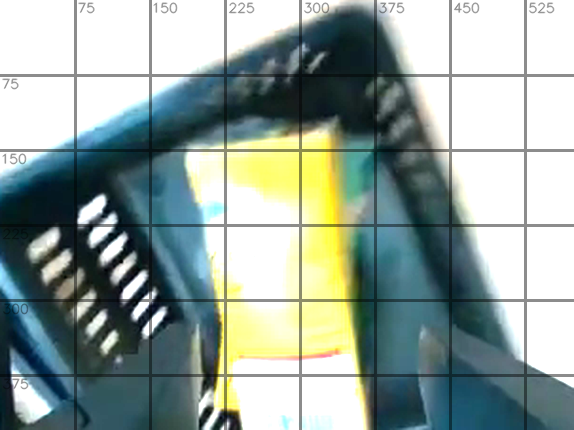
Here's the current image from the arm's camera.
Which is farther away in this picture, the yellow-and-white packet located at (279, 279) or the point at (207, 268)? The point at (207, 268).
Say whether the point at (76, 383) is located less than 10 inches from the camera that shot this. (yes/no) Yes.
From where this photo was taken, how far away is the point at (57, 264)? 6.7 inches.
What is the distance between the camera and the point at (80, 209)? 7.1 inches.
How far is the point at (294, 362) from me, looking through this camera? 6.9 inches.
